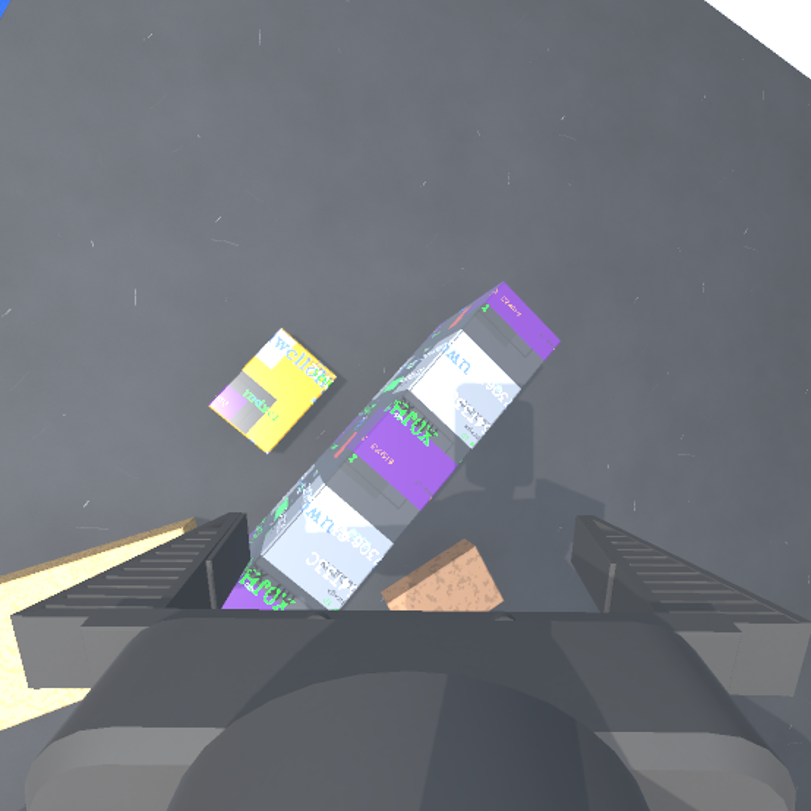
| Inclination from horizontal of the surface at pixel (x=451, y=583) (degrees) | 0 |
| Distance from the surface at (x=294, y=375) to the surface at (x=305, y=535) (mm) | 100 |
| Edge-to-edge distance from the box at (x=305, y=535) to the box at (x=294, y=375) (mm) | 24 |
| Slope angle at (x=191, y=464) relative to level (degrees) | 0 |
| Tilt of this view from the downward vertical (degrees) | 14 |
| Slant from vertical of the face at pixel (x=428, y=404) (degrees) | 90 |
